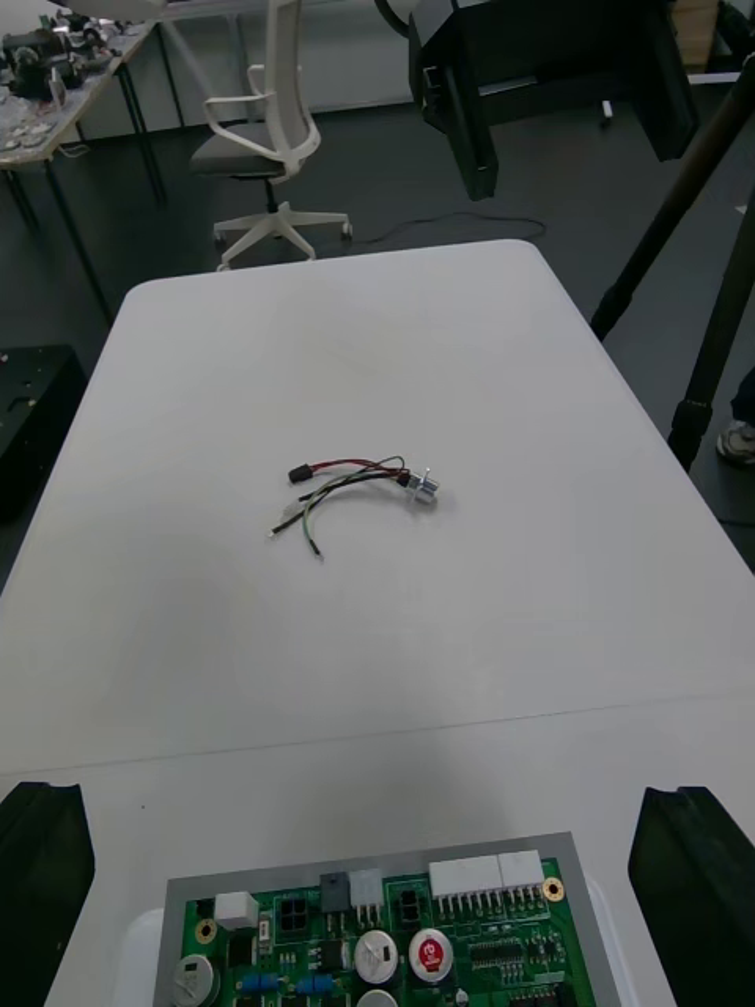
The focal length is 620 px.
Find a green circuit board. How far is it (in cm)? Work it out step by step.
Pixel: (522, 946)
Opposite edges: (183, 933), (576, 933)
Size in pixels = 576 - 183 = 393 px
True size ≈ 17.3 cm
Depth = focal length · true size / size in pixels = 620 · 17.3 / 393 = 27.3 cm
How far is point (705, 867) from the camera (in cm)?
7.9
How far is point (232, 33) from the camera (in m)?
3.739
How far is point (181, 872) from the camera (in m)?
0.430
